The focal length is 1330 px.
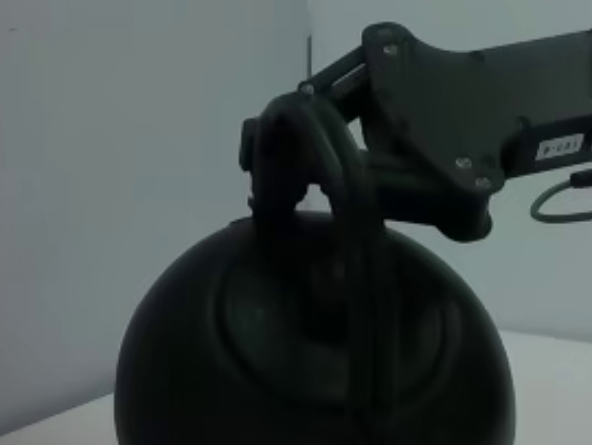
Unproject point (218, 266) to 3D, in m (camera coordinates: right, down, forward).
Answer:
(-0.023, 0.013, 0.403)

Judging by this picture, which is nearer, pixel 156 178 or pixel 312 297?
pixel 312 297

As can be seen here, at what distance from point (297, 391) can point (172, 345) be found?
0.134 feet

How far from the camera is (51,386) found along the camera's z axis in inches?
29.11

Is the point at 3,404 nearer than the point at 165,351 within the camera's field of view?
No

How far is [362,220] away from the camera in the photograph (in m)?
0.367

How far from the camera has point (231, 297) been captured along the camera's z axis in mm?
394

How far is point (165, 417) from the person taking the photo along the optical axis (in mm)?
387

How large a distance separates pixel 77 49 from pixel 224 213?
0.637 ft

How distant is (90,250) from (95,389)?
81 millimetres

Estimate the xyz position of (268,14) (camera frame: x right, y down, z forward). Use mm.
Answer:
(-19, -145, 918)

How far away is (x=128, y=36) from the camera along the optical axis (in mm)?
773

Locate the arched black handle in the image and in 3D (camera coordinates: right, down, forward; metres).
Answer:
(365, 266), at (0.019, 0.012, 0.367)

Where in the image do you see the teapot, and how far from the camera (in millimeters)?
[316, 443], 373 millimeters

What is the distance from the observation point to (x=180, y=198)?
2.745ft

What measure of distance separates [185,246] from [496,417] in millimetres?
468

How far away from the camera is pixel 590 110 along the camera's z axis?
17.84 inches

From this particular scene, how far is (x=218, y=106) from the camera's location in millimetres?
868

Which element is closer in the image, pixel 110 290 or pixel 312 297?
pixel 312 297
